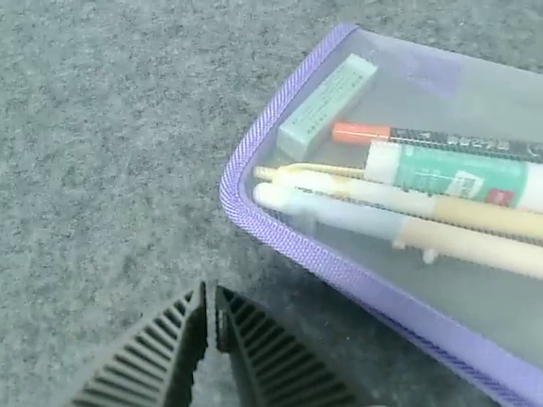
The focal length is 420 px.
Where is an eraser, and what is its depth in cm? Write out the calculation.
Location: (327, 105)
Edges: (311, 94), (337, 115)
Apparent span = √((337 − 311)² + (115 − 94)²) = 33 px
True span ≈ 1.8 cm
Depth = focal length × true span ÷ apparent span = 420 × 1.8 ÷ 33 = 22.9 cm
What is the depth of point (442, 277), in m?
0.17
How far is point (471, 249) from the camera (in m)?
0.17
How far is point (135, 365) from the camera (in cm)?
9.5
